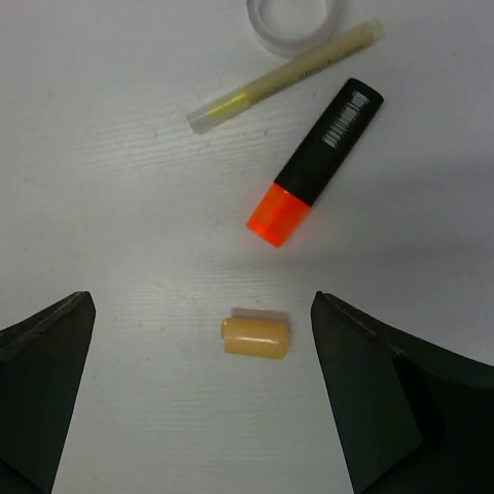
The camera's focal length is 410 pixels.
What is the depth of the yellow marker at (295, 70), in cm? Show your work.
True size ≈ 12.2 cm
Edges: (190, 126), (381, 25)
Size in pixels = √((381 − 190)² + (126 − 25)²) = 216 px
Depth = focal length × true size / size in pixels = 410 × 12.2 / 216 = 23.2 cm
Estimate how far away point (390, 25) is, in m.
0.227
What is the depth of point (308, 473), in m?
0.286
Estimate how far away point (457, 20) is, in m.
0.220
